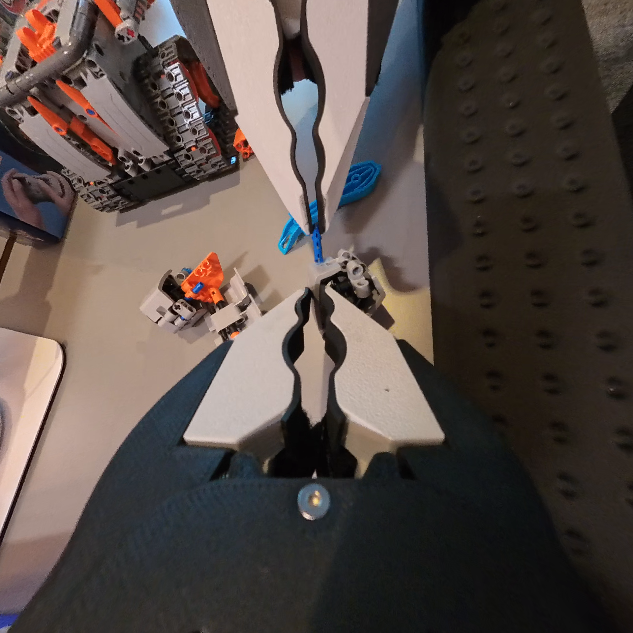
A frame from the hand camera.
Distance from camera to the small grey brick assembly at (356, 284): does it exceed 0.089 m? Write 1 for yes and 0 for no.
1
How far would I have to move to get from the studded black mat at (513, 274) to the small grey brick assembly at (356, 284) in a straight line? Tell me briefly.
About 0.086 m.
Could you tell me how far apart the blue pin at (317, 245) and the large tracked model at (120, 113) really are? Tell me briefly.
Straight line: 0.178 m.
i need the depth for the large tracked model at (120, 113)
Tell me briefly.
0.188 m.
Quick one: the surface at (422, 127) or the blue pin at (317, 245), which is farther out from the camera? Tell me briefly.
Farther: the surface at (422, 127)
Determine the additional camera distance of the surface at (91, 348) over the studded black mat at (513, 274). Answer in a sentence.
That's about 0.113 m.
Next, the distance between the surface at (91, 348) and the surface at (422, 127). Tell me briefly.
Straight line: 0.352 m.
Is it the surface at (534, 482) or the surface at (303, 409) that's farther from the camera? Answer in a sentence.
That would be the surface at (303, 409).
